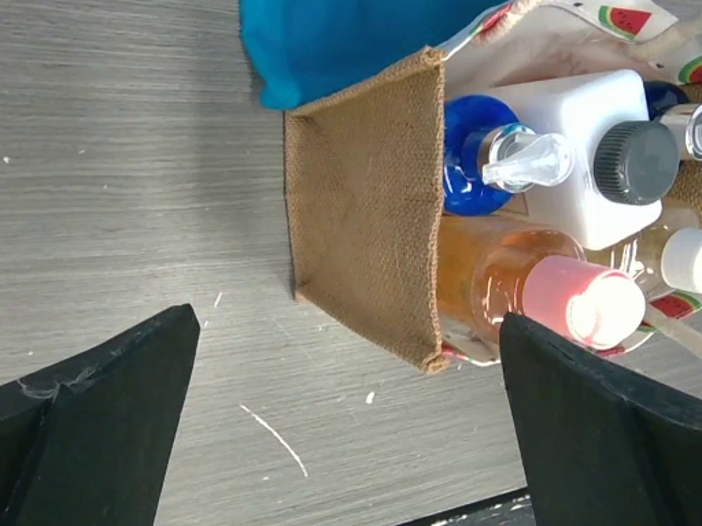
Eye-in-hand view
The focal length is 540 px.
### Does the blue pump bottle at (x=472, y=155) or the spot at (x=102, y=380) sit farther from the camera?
The blue pump bottle at (x=472, y=155) lies farther out.

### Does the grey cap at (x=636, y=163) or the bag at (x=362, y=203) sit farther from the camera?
The bag lies farther out.

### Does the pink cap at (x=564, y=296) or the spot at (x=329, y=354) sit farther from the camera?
The spot at (x=329, y=354) lies farther out.

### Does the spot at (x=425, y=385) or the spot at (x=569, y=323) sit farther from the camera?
The spot at (x=425, y=385) lies farther out.

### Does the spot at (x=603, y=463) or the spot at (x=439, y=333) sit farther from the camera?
The spot at (x=439, y=333) lies farther out.

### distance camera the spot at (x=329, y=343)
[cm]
37.9cm from the camera.

